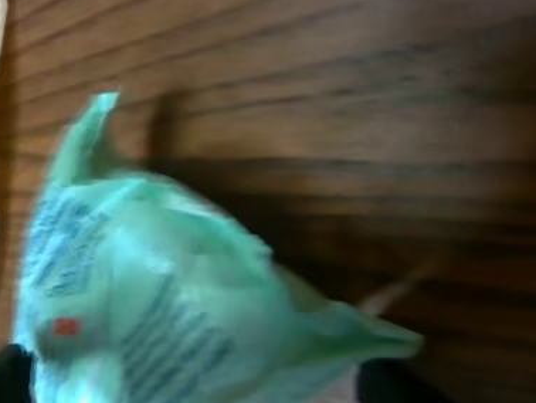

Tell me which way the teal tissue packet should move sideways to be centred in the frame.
Right

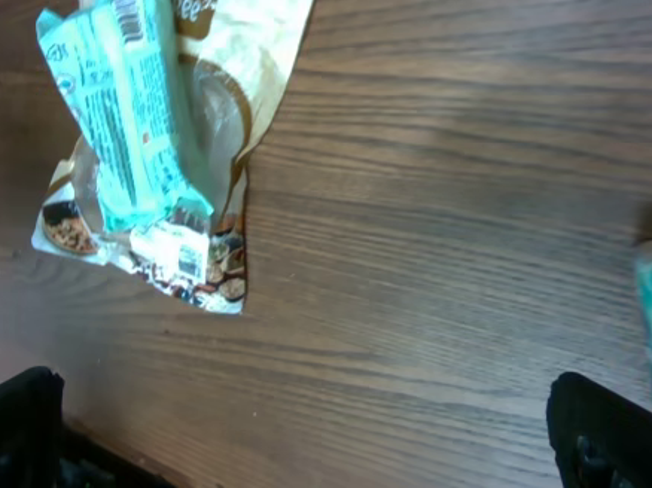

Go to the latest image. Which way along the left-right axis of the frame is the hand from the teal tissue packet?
Right

